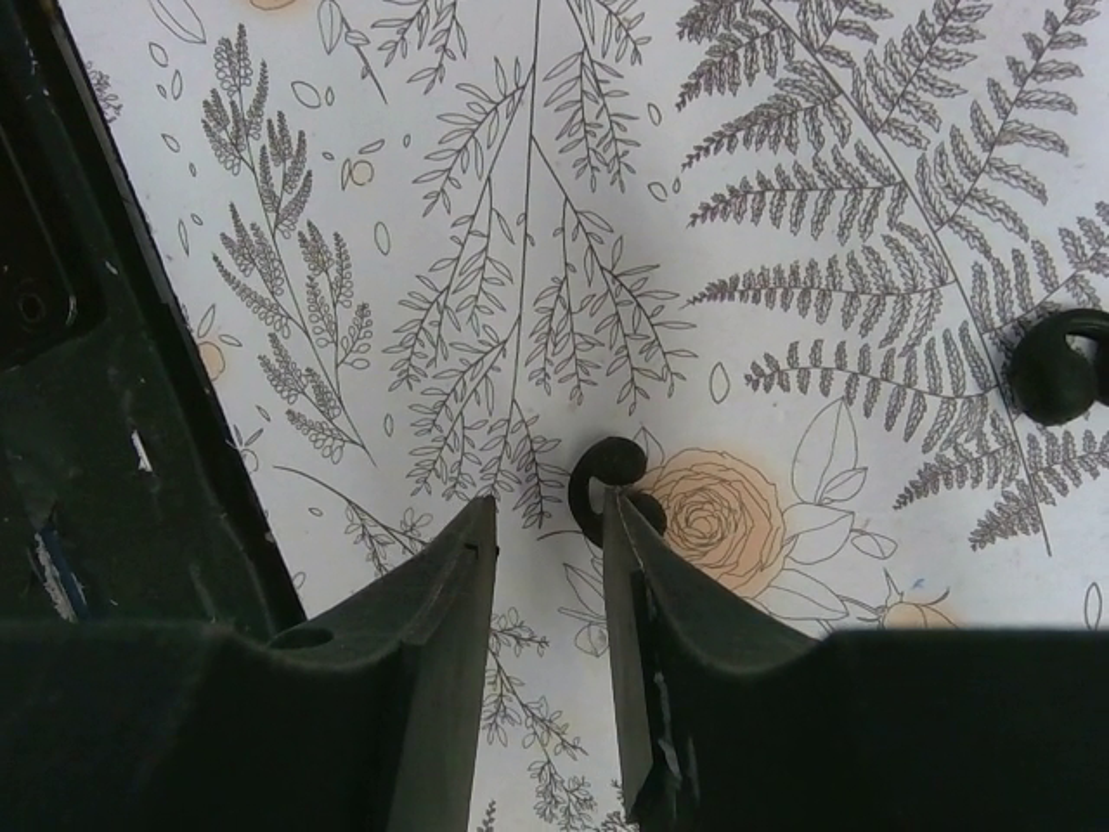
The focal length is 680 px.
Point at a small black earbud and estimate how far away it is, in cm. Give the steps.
Location: (1057, 382)
Endpoints: (1057, 314), (1057, 423)
Span in pixels = 423 − 314 = 109 px
Actual span ≈ 2.3 cm
Distance from the camera = focal length × actual span / span in pixels = 680 × 2.3 / 109 = 14.3 cm
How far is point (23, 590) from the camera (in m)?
0.212
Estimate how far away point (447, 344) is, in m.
0.171
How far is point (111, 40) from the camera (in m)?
0.174
